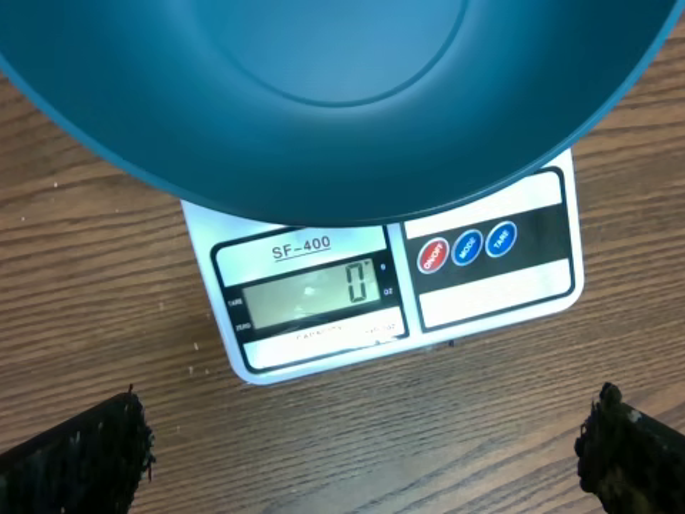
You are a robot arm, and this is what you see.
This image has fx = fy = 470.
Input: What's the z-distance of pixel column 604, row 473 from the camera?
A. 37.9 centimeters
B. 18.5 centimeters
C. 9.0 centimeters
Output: C.
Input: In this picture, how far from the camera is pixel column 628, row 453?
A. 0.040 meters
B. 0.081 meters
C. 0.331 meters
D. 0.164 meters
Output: B.
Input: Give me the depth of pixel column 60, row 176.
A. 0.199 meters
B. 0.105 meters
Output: A.
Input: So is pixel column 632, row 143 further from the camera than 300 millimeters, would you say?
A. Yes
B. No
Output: B.
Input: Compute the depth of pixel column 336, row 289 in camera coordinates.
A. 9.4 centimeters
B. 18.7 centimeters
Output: B.
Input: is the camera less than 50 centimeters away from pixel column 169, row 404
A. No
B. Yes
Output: B.
